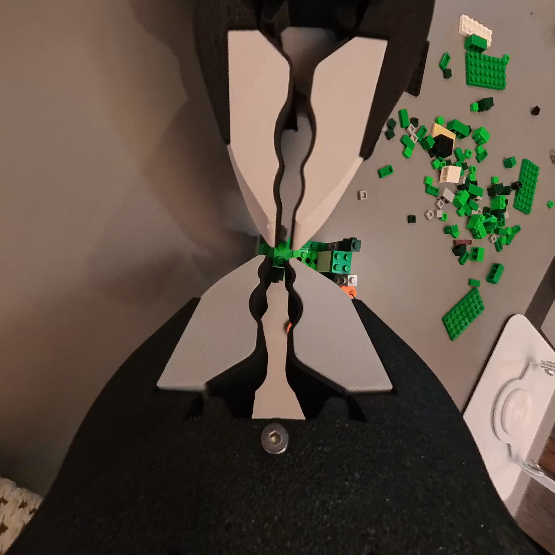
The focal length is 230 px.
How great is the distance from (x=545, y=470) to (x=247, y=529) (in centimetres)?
266.6

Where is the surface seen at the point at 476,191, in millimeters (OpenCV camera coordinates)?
(225, -97, 263)

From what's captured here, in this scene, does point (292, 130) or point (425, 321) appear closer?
point (292, 130)

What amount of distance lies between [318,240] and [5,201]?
0.21m

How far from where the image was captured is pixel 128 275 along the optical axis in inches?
6.23

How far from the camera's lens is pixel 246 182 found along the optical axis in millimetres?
116

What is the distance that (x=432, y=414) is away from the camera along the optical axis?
5.8 centimetres

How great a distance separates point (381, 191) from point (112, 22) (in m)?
0.23

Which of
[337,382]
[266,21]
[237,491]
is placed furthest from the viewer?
[266,21]

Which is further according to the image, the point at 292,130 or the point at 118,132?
the point at 292,130

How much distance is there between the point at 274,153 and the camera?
0.11m

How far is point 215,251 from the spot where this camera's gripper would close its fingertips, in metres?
0.06

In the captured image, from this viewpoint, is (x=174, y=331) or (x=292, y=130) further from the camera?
(x=292, y=130)

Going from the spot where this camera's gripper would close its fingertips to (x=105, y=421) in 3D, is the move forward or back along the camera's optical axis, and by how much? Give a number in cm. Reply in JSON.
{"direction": "back", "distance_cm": 8.8}

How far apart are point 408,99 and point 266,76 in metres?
0.21

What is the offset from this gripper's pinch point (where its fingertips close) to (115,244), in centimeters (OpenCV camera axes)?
(-10.8, -1.2, 1.1)

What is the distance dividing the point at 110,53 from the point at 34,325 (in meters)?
0.18

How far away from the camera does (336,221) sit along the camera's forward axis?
8.35 inches

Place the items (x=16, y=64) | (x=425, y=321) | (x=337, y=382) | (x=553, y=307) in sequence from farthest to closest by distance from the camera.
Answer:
(x=553, y=307)
(x=425, y=321)
(x=16, y=64)
(x=337, y=382)

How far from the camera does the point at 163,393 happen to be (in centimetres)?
6.1

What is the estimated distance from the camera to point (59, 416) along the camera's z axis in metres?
0.15

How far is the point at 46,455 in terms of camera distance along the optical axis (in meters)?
0.15

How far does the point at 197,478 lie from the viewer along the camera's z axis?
4.4 cm

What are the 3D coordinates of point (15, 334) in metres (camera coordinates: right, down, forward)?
(-0.157, 0.034, 0.139)

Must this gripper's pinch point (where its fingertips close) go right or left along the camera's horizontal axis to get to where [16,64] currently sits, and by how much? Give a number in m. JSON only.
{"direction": "left", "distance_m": 0.149}

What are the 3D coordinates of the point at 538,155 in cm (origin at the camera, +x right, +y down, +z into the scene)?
(35.0, -16.4, 31.2)

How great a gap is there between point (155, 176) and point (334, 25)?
5.12 inches
